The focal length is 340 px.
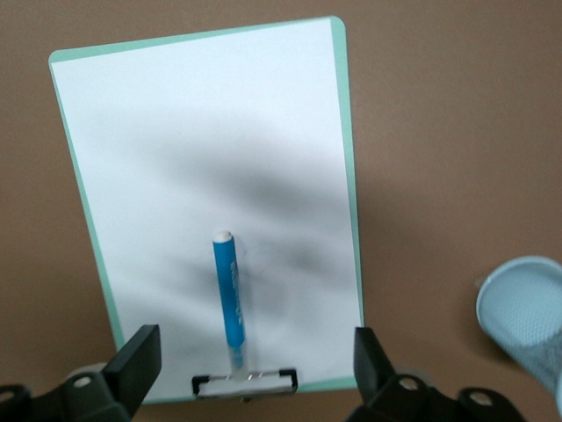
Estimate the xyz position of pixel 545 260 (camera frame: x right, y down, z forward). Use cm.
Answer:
(21.6, 3.9, 27.7)

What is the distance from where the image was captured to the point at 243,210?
27.6cm

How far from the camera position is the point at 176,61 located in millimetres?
252

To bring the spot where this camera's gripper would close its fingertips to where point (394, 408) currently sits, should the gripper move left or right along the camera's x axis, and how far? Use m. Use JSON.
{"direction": "right", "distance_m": 0.042}

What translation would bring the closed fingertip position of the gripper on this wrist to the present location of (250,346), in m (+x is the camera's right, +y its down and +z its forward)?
(-0.018, 0.060, 0.138)

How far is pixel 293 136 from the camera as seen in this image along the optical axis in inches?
10.34

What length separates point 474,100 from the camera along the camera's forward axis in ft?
0.840

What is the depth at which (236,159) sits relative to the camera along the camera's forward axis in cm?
26.7

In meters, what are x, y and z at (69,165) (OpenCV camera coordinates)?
(-0.172, -0.038, 0.271)

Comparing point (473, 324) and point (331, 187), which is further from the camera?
point (473, 324)

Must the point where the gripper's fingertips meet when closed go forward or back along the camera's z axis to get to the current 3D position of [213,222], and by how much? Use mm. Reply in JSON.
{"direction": "forward", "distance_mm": 115}

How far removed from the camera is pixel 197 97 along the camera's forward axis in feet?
0.845

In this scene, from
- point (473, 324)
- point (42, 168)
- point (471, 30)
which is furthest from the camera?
point (473, 324)

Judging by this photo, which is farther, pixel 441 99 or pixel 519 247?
pixel 519 247

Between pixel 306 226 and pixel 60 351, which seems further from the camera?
pixel 60 351

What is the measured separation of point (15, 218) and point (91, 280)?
8.0cm

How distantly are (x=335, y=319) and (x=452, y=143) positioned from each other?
17.3 centimetres

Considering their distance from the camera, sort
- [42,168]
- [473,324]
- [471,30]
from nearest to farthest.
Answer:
[471,30] → [42,168] → [473,324]

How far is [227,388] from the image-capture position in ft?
1.006

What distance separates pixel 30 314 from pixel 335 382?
0.925ft

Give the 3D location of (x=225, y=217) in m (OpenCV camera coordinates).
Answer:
(-0.047, 0.004, 0.277)

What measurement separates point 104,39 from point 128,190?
114 mm

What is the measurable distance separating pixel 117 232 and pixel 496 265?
12.57 inches

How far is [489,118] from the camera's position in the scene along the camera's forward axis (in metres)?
0.258

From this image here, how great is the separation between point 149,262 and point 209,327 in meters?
0.077

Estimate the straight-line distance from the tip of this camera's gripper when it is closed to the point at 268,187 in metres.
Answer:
0.134

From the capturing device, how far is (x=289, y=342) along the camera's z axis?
0.301 metres
